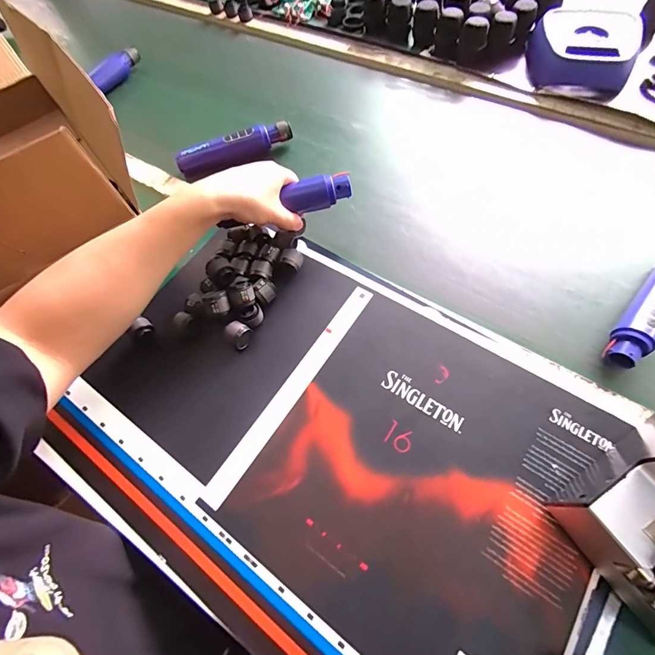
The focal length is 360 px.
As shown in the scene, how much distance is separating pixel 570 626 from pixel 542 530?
7.0 centimetres

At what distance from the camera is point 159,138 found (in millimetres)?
832

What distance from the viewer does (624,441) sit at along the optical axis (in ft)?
1.140

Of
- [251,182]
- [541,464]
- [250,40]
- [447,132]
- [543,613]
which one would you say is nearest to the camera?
[543,613]

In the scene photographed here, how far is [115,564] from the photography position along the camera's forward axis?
34.6cm

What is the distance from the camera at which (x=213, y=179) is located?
1.284 feet

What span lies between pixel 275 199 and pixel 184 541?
373 millimetres

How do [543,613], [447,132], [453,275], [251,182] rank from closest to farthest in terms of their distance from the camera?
[543,613] → [251,182] → [453,275] → [447,132]

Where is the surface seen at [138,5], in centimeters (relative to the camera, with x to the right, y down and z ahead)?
(-51.2, -87.1, 98.8)

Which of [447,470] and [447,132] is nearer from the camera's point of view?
[447,470]

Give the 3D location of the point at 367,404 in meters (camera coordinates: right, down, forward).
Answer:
(0.044, 0.084, 0.397)

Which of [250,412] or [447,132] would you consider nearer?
[250,412]

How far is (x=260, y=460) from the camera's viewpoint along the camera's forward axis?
383 millimetres

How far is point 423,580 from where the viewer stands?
32.3cm

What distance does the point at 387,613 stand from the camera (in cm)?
31.7

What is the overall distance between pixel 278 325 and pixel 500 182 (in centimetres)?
42.6

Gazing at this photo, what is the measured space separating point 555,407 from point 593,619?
0.176 metres

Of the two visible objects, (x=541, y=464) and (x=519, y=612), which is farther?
(x=541, y=464)

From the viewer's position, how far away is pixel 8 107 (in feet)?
2.156

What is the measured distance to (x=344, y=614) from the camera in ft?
1.047

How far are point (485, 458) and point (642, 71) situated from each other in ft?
2.277

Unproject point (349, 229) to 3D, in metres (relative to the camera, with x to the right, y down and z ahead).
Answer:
(0.031, -0.138, 0.516)

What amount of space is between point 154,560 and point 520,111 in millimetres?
791
